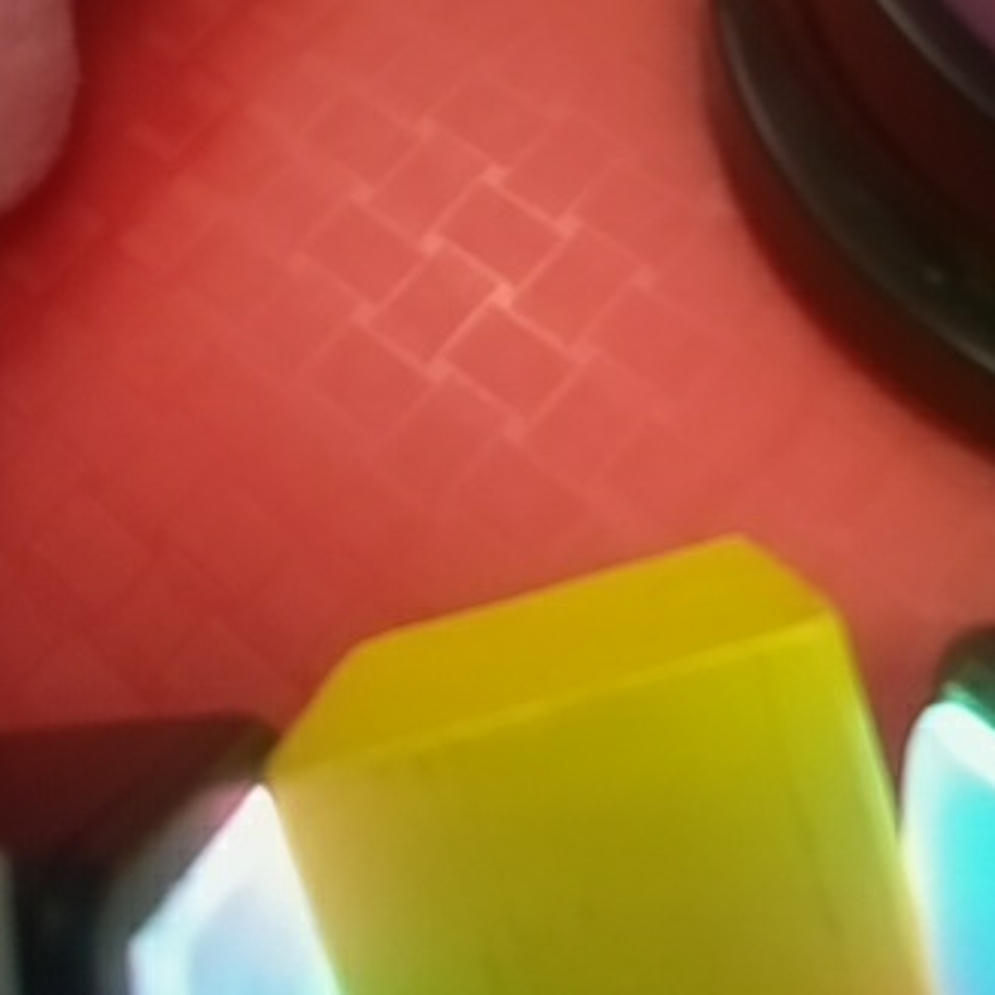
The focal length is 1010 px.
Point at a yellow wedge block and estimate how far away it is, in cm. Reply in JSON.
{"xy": [602, 881], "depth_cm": 4.7}
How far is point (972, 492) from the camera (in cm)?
7.7
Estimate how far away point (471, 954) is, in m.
0.05
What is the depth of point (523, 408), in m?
0.08
